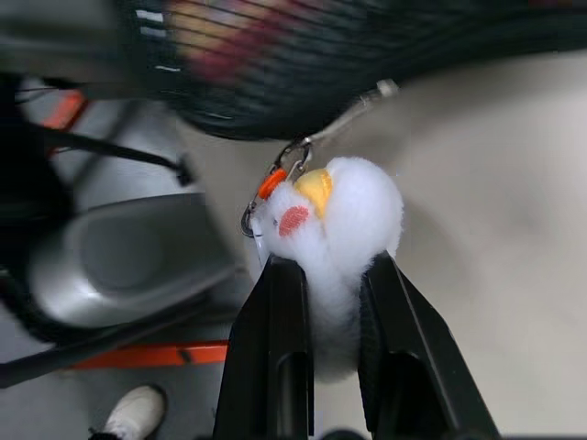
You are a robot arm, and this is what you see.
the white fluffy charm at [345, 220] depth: 7.6 cm
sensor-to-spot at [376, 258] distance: 7.7 cm
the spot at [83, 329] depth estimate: 27.2 cm
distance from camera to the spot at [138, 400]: 83.1 cm
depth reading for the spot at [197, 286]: 29.9 cm
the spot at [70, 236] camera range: 25.2 cm
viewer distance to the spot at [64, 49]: 21.6 cm
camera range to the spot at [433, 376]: 5.9 cm
